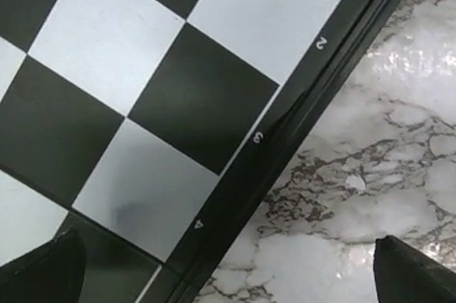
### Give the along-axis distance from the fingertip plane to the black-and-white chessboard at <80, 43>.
~2.1 inches

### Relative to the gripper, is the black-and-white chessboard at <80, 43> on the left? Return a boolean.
true

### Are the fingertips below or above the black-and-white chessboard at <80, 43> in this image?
below

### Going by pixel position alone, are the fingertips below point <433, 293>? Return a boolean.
false

